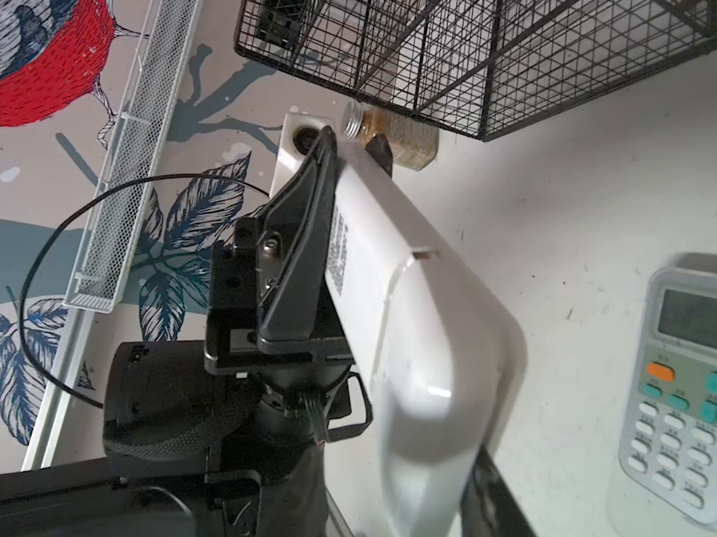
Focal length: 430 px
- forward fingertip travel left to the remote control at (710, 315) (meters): 0.101
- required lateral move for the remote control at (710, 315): right
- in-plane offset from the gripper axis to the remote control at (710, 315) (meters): 0.155 to the right and 0.042 down
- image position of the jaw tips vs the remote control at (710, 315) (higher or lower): lower
